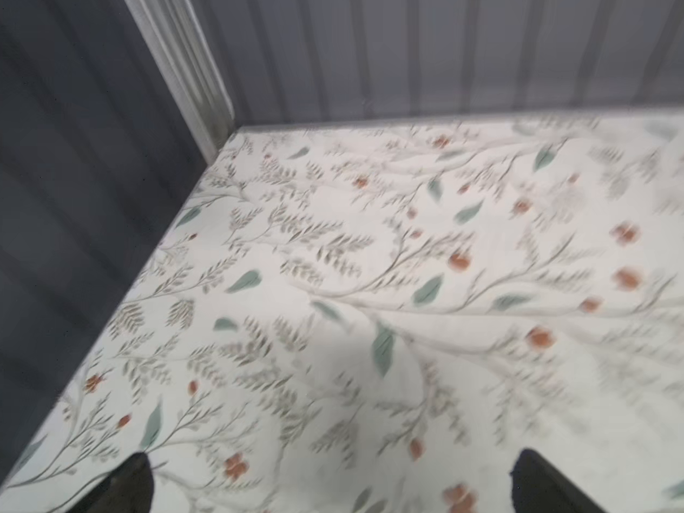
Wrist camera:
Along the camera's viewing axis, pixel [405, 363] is 23.8 centimeters out.
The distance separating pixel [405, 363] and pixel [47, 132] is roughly 34.1 centimeters.
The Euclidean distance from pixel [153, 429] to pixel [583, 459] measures 25.6 centimeters.
